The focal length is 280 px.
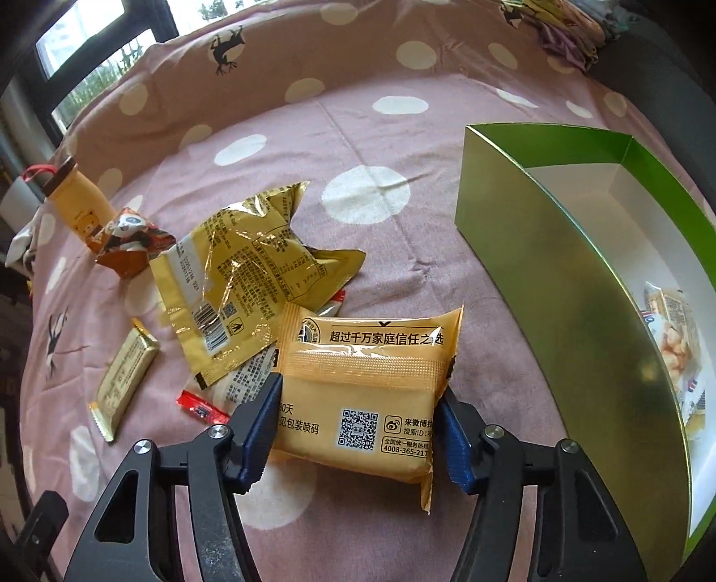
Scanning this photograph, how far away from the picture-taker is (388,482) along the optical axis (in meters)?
0.103

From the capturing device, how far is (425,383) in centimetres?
9.1

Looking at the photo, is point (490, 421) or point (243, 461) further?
point (490, 421)

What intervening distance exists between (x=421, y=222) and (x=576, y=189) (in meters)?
0.144

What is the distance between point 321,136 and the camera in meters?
0.252

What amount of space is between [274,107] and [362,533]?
50.0 centimetres

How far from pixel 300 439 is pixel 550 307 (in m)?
0.115

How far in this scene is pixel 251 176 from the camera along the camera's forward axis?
23.4 centimetres

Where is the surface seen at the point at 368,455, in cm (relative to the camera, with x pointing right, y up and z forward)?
(0.4, -5.1, 8.6)

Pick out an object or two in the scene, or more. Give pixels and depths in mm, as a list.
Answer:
- green box (551, 277): 91 mm
- orange panda bag (129, 241): 170 mm
- orange-yellow snack packet (358, 380): 97 mm
- gold bar (123, 376): 142 mm
- red-edged packet (202, 407): 128 mm
- crumpled gold foil bag (250, 277): 138 mm

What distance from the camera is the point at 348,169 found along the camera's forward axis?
0.695ft

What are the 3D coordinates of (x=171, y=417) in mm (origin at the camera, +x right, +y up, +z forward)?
(-113, -68, 132)

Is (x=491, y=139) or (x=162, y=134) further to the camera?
(x=162, y=134)

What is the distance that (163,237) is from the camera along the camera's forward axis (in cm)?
19.5

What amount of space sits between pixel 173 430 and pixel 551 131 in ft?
0.959

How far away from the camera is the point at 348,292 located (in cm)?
15.4

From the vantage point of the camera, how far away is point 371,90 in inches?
12.11

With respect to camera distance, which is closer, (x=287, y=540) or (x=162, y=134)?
(x=287, y=540)
